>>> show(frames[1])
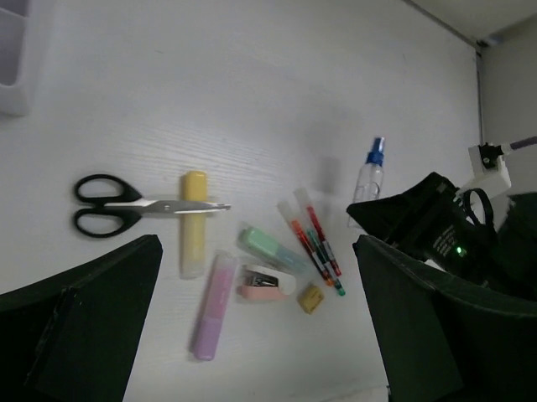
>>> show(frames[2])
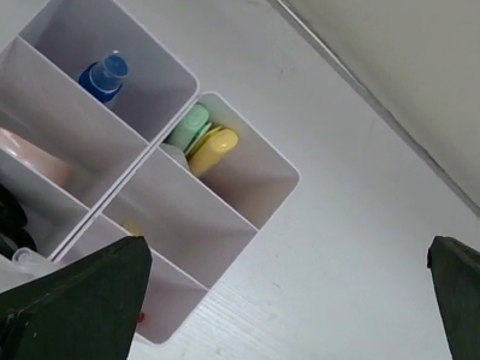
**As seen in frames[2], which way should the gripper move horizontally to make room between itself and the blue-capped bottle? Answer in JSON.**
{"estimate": "right"}

